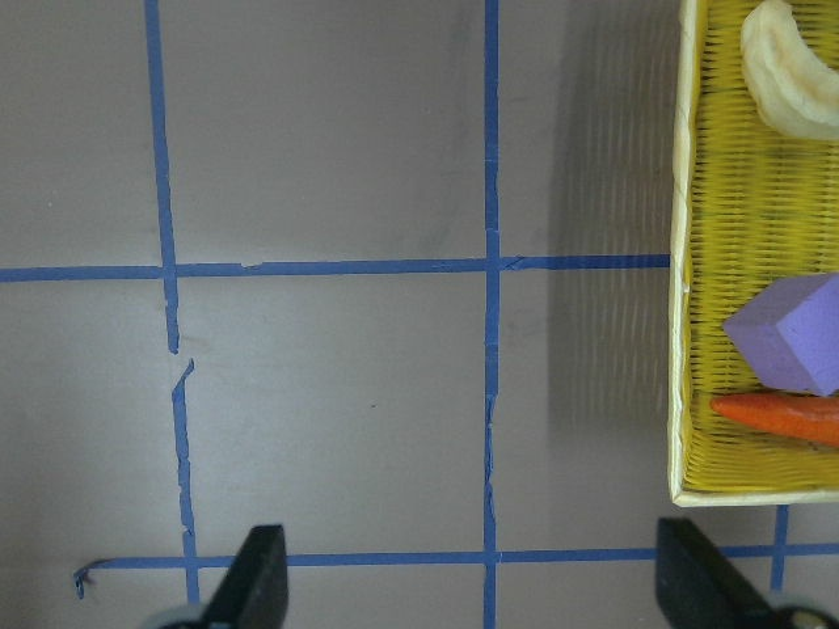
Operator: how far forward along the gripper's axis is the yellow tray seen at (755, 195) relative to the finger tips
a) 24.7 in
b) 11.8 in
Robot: b)
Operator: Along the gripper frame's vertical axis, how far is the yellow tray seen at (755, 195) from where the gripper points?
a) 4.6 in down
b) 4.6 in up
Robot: b)
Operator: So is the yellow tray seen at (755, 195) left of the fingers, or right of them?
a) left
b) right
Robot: b)
